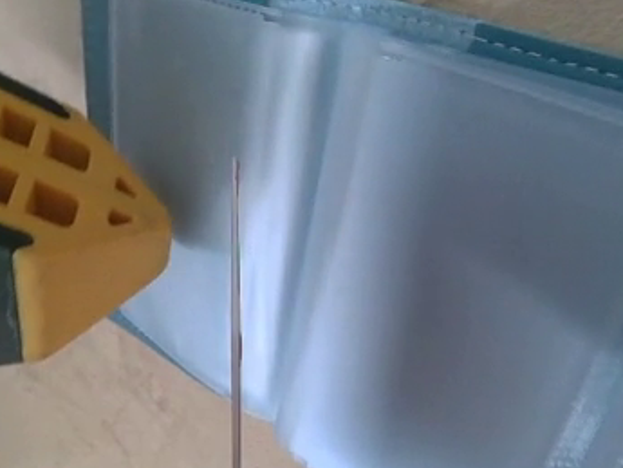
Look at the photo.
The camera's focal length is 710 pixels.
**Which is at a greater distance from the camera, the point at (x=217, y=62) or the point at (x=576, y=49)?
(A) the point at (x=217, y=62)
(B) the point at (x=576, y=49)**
A

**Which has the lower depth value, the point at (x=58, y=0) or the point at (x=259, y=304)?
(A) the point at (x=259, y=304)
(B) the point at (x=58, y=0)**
A

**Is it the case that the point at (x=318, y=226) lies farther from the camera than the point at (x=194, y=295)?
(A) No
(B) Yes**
A

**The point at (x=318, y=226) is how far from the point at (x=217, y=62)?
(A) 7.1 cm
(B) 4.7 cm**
B

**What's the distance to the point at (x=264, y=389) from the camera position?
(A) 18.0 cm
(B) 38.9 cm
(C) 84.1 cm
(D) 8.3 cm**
A

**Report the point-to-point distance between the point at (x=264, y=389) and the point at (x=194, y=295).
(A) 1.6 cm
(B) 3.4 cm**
B

